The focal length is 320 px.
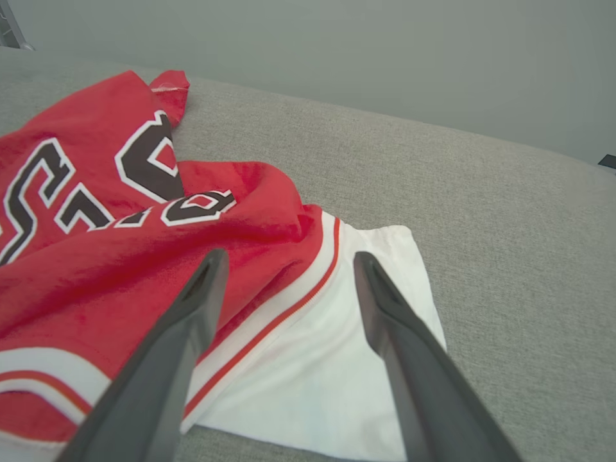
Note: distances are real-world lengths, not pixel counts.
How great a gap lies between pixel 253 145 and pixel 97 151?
0.11 metres

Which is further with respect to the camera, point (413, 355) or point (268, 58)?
point (268, 58)

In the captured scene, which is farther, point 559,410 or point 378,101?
point 378,101

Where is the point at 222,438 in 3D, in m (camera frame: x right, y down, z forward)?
(-0.035, 0.087, 0.128)

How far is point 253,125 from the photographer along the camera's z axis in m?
0.27

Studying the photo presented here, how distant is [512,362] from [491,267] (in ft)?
0.20

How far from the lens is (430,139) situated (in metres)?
0.31

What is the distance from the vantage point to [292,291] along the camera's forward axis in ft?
0.56

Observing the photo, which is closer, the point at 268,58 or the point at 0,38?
the point at 268,58

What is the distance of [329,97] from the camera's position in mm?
514

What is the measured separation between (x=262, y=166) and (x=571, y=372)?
21.0cm

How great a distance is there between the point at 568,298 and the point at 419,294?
0.10 metres

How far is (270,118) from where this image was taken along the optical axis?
29.0 cm

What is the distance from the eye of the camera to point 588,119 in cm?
46.2

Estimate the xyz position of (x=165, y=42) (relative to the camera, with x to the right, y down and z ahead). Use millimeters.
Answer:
(-243, -322, 511)

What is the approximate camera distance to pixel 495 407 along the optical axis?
0.16 m

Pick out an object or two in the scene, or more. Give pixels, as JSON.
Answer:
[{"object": "lettering", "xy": [81, 192]}]

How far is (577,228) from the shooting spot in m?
0.26
